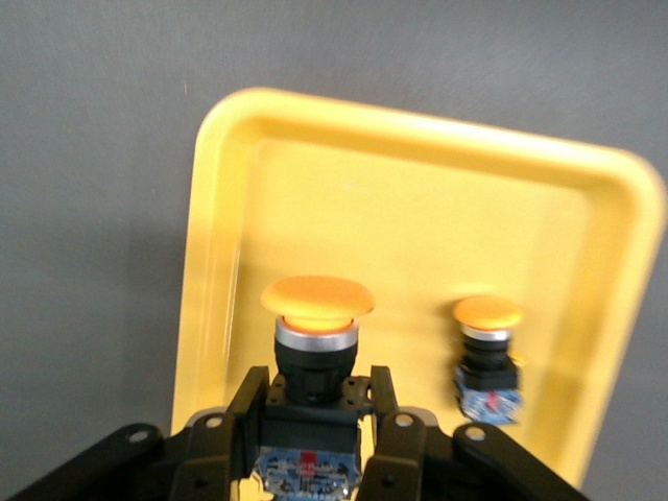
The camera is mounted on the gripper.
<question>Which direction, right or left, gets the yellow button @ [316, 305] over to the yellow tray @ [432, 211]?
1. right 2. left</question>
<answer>1</answer>
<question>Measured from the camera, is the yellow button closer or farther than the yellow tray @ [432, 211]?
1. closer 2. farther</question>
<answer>1</answer>
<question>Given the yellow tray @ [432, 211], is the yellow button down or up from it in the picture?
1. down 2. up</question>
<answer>1</answer>
